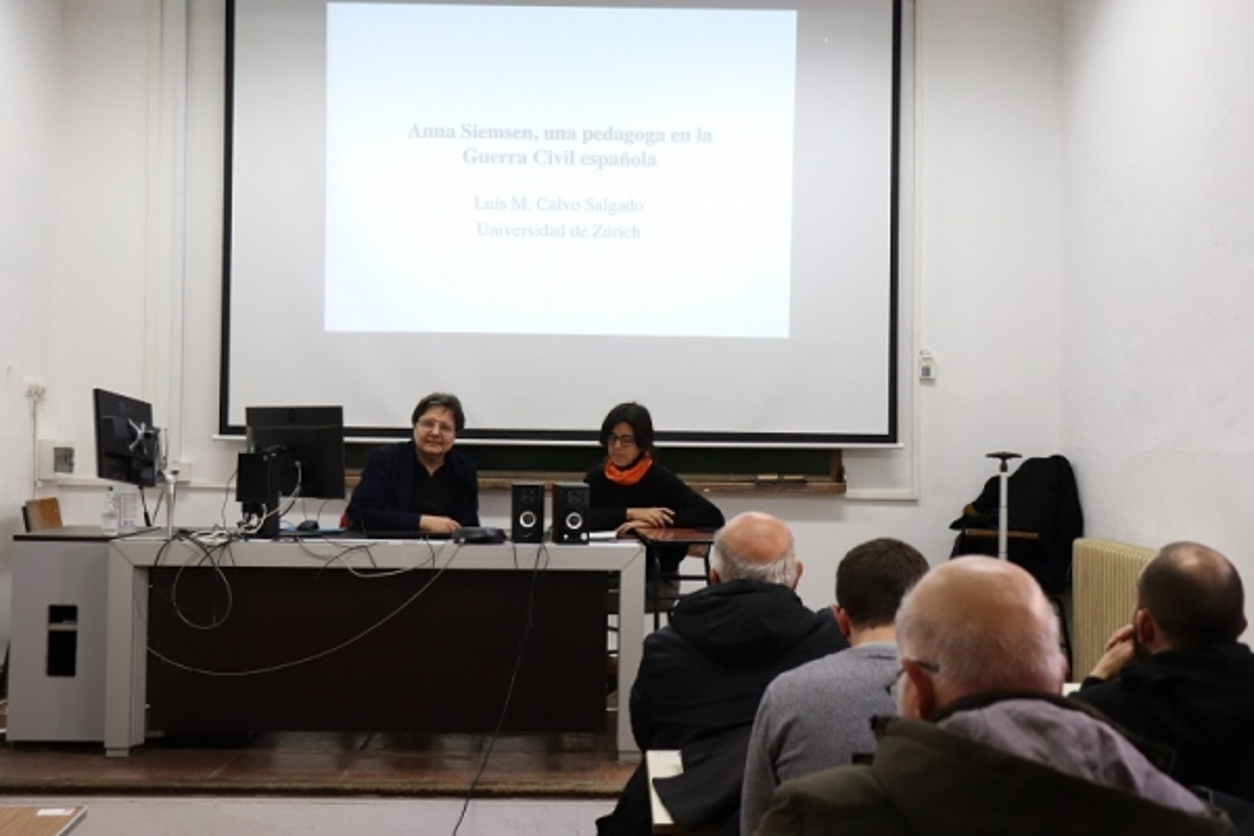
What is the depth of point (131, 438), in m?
4.46
